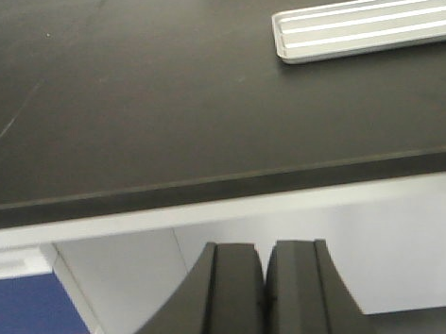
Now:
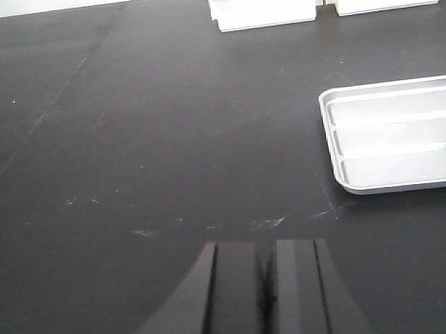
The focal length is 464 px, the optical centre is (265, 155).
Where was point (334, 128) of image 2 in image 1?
[281, 34]
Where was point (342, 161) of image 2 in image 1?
[284, 50]
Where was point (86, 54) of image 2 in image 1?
[97, 5]
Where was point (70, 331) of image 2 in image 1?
[112, 132]
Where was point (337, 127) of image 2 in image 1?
[283, 34]
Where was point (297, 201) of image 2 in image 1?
[252, 71]
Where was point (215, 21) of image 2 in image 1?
out of view
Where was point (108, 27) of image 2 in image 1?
out of view
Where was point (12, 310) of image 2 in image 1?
[73, 127]
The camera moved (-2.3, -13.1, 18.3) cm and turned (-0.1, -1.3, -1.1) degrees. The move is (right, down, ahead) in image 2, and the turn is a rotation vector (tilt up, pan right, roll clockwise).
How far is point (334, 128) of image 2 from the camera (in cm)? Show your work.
Match in image 1: (281, 34)
Lens distortion: small
Without the rotation = (281, 34) rotated by (0.1, 1.3, 1.1) degrees = (294, 33)
Parallax in y = 33 - 128 = -95 px
Pixels from centre = 33 - 155 = -122 px
Depth = (focal length * move down - pixels from centre * move ahead) / parallax = (464 * (-13.1) - (-122) * 18.3) / (-95) = (-6078.4 - (-2232.6)) / (-95) = -3845.8 / (-95) = 40.5 cm
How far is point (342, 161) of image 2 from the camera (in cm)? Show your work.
Match in image 1: (284, 50)
Lens distortion: small
Without the rotation = (284, 50) rotated by (0.1, 1.3, 1.1) degrees = (297, 50)
Parallax in y = 50 - 161 = -111 px
Pixels from centre = 50 - 155 = -105 px
Depth = (focal length * move down - pixels from centre * move ahead) / parallax = (464 * (-13.1) - (-105) * 18.3) / (-111) = (-6078.4 - (-1921.5)) / (-111) = -4156.9 / (-111) = 37.4 cm
